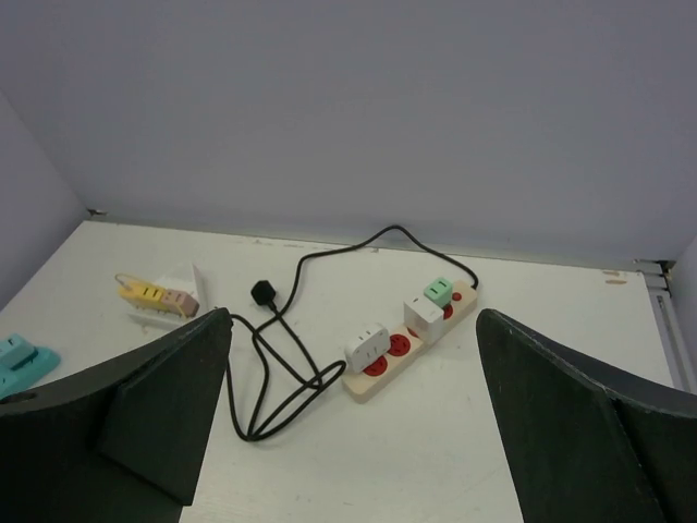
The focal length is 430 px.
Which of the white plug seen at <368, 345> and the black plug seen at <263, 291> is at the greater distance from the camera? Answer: The black plug is farther.
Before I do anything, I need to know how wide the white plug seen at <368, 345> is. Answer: Close to 0.066 meters.
